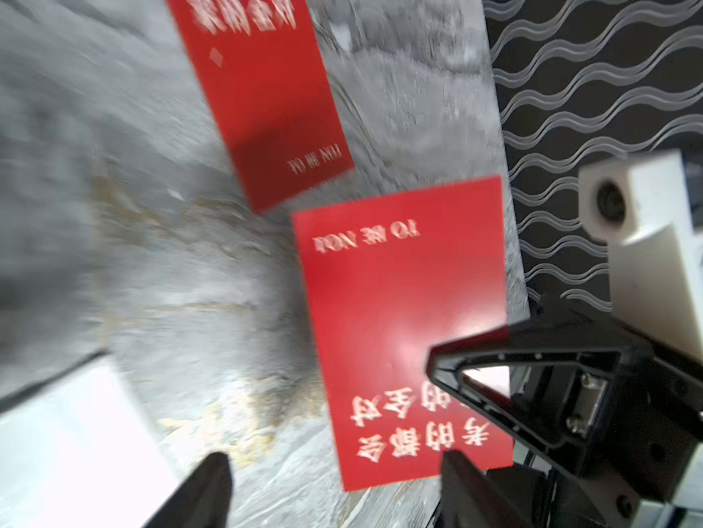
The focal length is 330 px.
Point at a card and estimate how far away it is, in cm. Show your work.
Position in the image: (404, 256)
Opposite edges: (317, 350), (505, 321)
Apparent span = √((505 − 317)² + (350 − 321)²) = 190 px
Real span ≈ 9.5 cm
Depth = focal length × real span / apparent span = 330 × 9.5 / 190 = 16.5 cm
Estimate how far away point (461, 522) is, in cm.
8.3
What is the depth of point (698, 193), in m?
0.13
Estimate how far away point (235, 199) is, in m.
0.19
